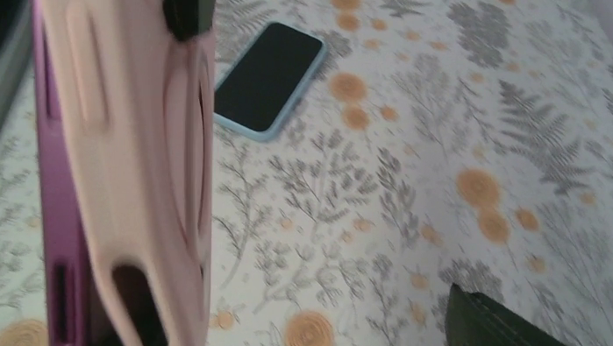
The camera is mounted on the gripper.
If you measured straight from point (395, 265) to the case @ (137, 145) with a ruler, what would you get?
1) 14.9 centimetres
2) 29.6 centimetres
3) 21.0 centimetres
Answer: 2) 29.6 centimetres
Pick the nearer of point (49, 268) and point (416, 135).
1) point (416, 135)
2) point (49, 268)
Answer: 2) point (49, 268)
How much depth separates point (162, 264) from point (405, 345)?
1) 22.7 centimetres
2) 13.8 centimetres
Answer: 1) 22.7 centimetres
What's the z-distance of the case @ (137, 145) from the camera?
1) 3.6 centimetres
2) 5.9 centimetres
Answer: 2) 5.9 centimetres
Find the depth of point (519, 140).
1) 85.7 centimetres
2) 40.7 centimetres
Answer: 2) 40.7 centimetres
nearer the camera? point (157, 54) or point (395, 265)
1) point (157, 54)
2) point (395, 265)
Answer: 1) point (157, 54)
Between point (405, 345) and point (162, 264), how far is it?
1) 27.7 centimetres
2) 51.6 centimetres
Answer: 1) 27.7 centimetres
What is the distance between point (416, 135) and point (49, 268), measured point to point?
1) 37.1 centimetres
2) 8.6 centimetres
3) 4.2 centimetres
4) 17.9 centimetres
Answer: 1) 37.1 centimetres
